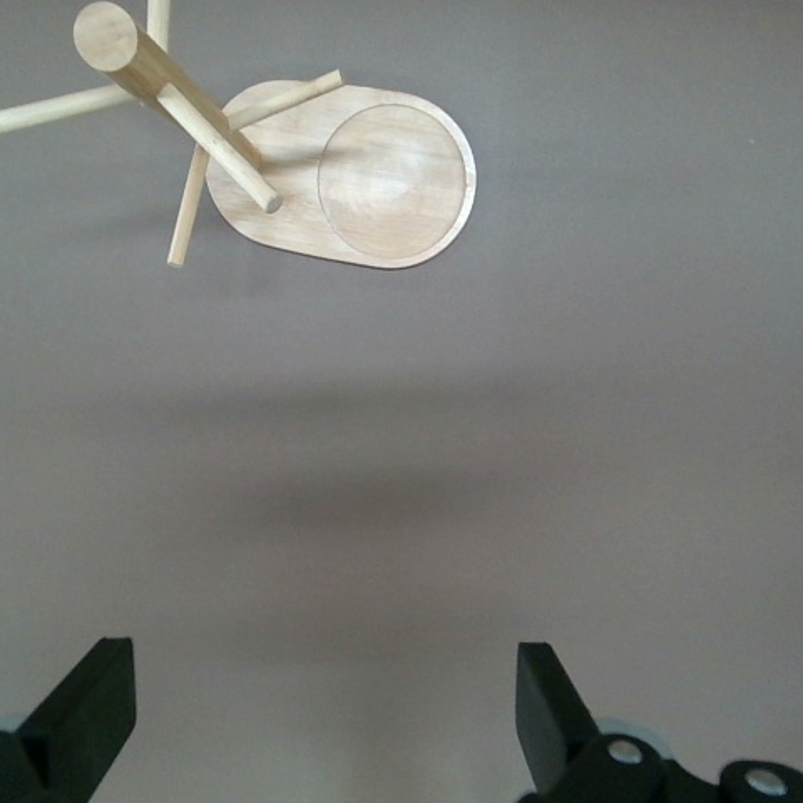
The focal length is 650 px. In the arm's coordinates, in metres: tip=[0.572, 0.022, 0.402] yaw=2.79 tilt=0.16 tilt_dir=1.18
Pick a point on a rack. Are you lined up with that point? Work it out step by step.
Rack: pixel (330, 176)
Where the gripper would land: (359, 368)
Offset right in the picture ≈ -0.019 m
Offset up in the picture ≈ 0.155 m
Picture right, in the arm's axes = (cos(yaw), sin(yaw)) = (cos(2.79), sin(2.79)) = (-0.939, 0.344)
Picture up, in the arm's axes = (-sin(yaw), cos(yaw)) = (-0.344, -0.939)
Move = offset right × picture right + offset up × picture up = -0.019 × (-0.939, 0.344) + 0.155 × (-0.344, -0.939) = (-0.035, -0.152) m
Goal = tip + move = (0.572, 0.022) + (-0.035, -0.152) = (0.537, -0.130) m
Length of the move = √((-0.035)² + (-0.152)²) = 0.156 m
Lined up (within 0.02 m)? 0.156 ≥ 0.02, so no
